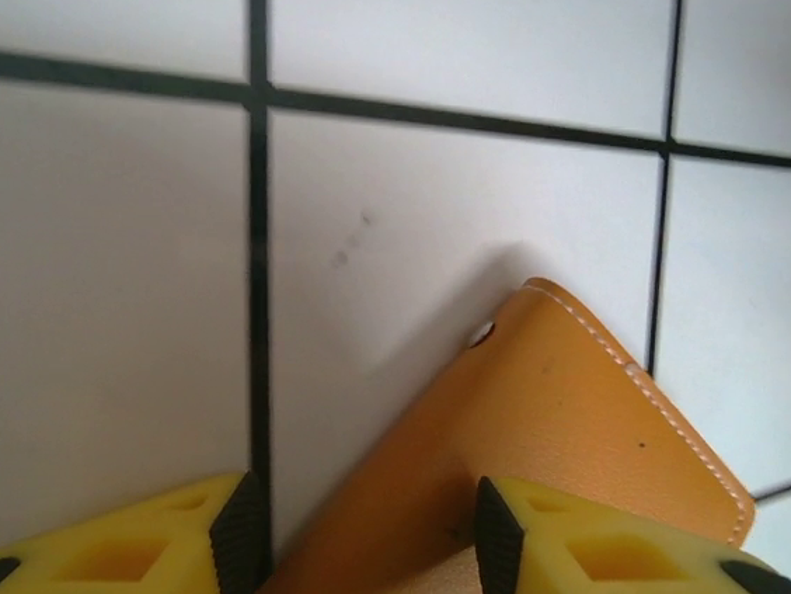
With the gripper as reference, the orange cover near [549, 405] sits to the right.
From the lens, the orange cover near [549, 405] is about 0.10 m away.
